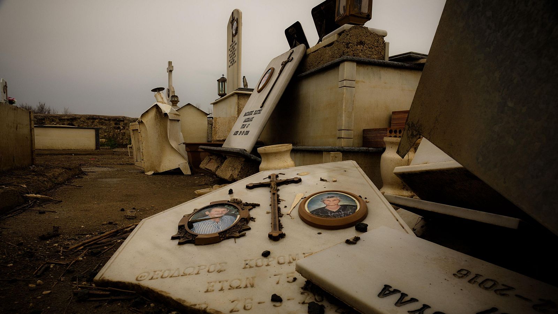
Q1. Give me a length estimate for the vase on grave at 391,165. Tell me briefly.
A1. It comes to about 21.3 cm.

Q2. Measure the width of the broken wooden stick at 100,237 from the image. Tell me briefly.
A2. Close to 1.2 cm.

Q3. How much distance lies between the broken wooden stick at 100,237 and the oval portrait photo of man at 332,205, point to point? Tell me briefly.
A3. Best guess: 67.9 cm.

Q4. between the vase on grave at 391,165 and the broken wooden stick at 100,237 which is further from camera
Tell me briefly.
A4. The farther one is the vase on grave.

